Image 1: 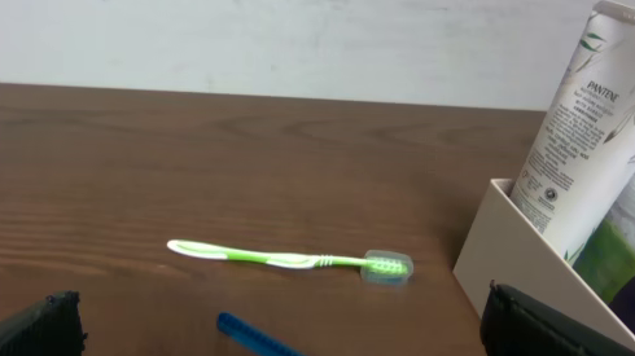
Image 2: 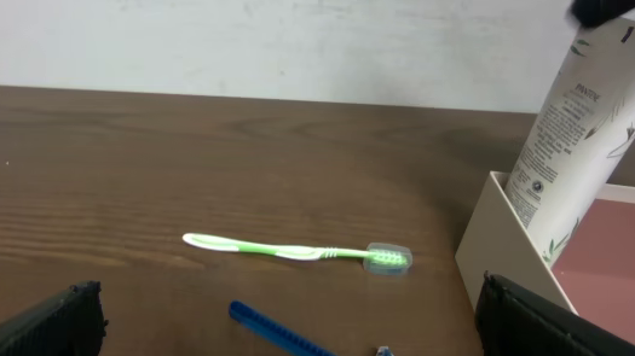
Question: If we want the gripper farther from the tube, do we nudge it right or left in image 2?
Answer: left

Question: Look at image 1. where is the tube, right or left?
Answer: right

